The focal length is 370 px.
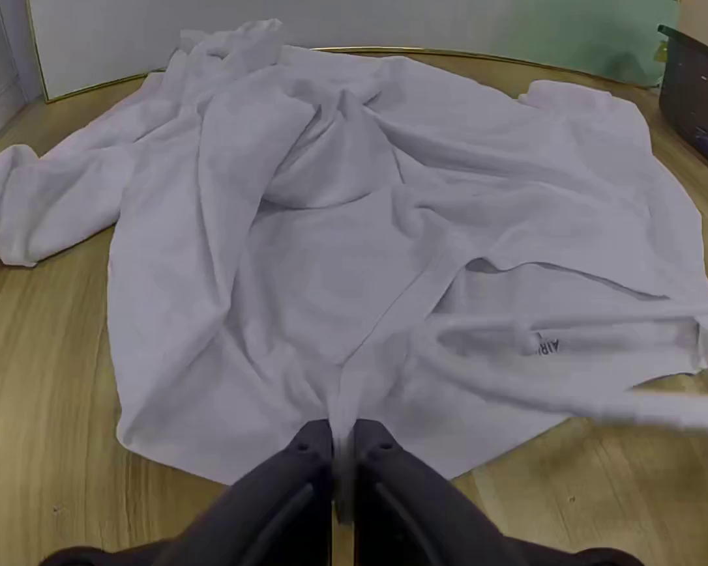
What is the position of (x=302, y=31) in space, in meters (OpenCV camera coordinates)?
(-0.066, -0.330, 0.410)

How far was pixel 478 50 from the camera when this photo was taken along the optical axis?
492mm

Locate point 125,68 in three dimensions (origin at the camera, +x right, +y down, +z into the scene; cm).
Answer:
(-29.0, -27.3, 36.0)

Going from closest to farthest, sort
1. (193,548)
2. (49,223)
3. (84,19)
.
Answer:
(193,548) → (49,223) → (84,19)

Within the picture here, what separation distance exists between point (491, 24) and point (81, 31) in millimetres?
587

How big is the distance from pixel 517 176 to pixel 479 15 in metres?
0.427

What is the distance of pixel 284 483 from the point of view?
73mm

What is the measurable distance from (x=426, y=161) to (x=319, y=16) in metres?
0.332

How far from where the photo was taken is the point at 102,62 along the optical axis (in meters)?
0.342

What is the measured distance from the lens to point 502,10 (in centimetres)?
45.0

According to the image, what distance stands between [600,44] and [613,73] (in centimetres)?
8.1

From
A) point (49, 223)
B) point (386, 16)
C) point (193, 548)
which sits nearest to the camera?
point (193, 548)

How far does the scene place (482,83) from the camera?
0.368 meters

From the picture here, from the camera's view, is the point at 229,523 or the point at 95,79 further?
the point at 95,79

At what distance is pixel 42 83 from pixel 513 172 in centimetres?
54.8

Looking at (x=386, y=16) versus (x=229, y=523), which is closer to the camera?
(x=229, y=523)

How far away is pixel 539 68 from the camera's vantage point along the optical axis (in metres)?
0.473

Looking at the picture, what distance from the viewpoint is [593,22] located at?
0.487 metres

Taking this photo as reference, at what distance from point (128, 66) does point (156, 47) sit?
0.141 ft

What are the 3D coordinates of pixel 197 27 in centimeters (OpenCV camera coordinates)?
(-19.3, -31.9, 36.2)

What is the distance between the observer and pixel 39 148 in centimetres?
24.0

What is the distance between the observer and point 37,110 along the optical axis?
0.296 metres
